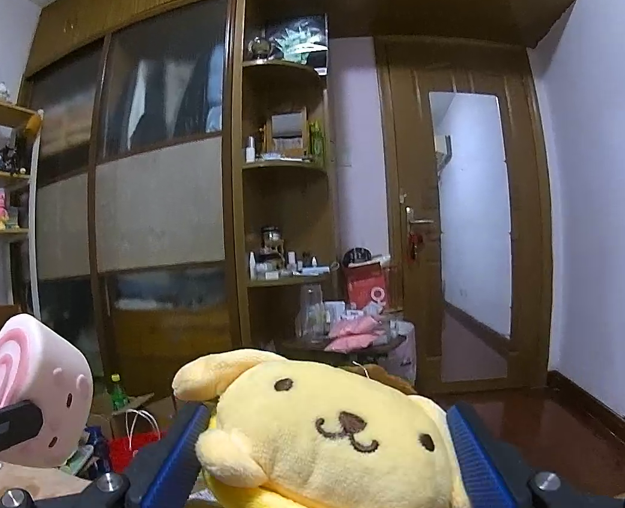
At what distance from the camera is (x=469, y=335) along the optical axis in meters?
1.854

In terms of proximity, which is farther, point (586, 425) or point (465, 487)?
point (586, 425)

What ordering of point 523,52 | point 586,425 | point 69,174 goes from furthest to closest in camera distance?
point 523,52 > point 69,174 > point 586,425

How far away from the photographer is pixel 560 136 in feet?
5.351

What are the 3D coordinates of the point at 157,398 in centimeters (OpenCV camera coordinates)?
(-71.1, 62.7, 147.4)

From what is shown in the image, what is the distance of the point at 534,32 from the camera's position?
62.31 inches

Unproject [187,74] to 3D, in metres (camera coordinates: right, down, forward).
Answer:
(-0.552, -0.810, 1.444)

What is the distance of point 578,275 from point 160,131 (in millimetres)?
2092

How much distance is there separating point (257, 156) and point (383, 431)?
1.382m

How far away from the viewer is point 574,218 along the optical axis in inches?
61.66

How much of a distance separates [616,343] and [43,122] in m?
3.025

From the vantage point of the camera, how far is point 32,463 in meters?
0.128

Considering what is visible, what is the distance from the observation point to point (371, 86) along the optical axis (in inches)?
74.57

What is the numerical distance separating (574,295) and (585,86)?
1.075 metres

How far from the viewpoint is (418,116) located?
186.0 centimetres

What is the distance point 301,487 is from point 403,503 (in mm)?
27

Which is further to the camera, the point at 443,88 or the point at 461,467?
the point at 443,88

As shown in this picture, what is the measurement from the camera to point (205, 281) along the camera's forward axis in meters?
1.475

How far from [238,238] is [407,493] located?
1.309 m

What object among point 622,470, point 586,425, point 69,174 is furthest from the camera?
point 69,174

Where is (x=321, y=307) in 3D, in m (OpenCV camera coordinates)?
(0.033, 0.194, 1.341)

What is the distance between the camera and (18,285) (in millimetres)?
1542

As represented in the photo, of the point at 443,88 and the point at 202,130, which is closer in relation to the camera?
the point at 202,130
